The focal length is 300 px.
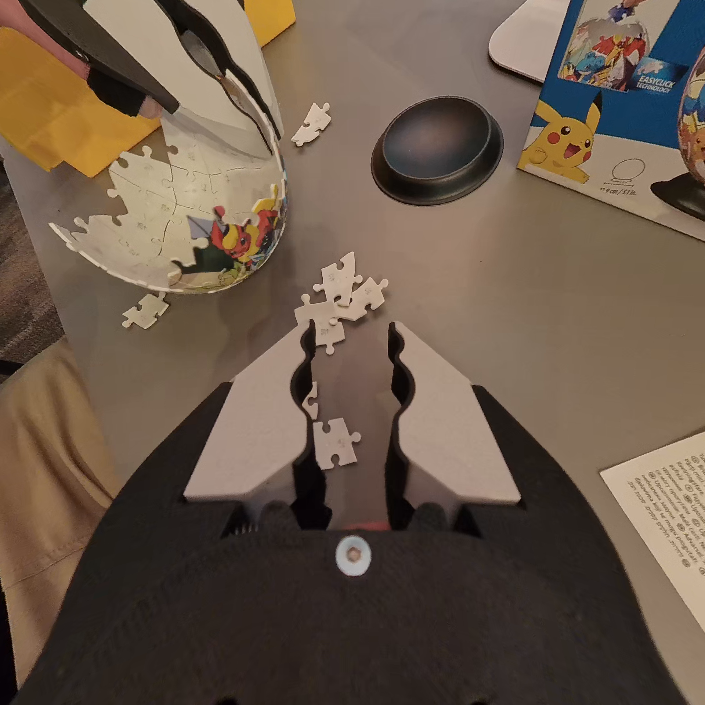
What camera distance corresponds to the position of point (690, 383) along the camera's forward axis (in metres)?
0.142

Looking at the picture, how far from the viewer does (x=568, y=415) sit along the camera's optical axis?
0.151 meters

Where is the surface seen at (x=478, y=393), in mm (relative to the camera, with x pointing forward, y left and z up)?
(90, -38, -12)

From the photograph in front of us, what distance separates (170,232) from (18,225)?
221.8 cm

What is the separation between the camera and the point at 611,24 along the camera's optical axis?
0.118 metres

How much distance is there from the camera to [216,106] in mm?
161

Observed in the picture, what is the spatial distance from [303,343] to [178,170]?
192 mm

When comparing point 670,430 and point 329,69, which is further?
point 329,69

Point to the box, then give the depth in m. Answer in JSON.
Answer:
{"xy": [625, 95], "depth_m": 0.132}

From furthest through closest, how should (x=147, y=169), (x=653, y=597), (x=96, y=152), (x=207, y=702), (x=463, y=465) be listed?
(x=96, y=152), (x=147, y=169), (x=653, y=597), (x=463, y=465), (x=207, y=702)

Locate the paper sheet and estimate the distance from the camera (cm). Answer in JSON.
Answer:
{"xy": [664, 507], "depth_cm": 13.2}

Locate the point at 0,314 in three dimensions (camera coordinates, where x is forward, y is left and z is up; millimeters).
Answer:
(1398, 1662, 180)

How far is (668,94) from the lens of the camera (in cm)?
12.3

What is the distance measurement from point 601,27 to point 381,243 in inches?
5.16

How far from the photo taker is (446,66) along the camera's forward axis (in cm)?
23.6

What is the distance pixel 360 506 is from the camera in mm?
162

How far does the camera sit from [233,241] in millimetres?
155

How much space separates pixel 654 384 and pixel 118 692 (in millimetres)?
210

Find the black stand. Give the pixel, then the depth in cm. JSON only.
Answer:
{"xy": [437, 150], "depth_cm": 20.0}

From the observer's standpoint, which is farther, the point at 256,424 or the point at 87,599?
the point at 256,424
